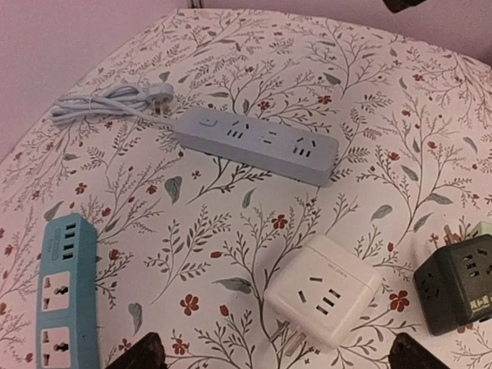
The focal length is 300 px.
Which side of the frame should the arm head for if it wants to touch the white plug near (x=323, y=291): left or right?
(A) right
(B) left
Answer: (A) right
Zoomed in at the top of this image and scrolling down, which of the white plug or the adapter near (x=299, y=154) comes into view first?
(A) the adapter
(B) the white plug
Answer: (A) the adapter
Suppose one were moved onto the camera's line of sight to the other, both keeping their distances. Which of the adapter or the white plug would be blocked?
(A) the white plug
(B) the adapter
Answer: (B) the adapter
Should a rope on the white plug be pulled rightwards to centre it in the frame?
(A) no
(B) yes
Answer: (A) no
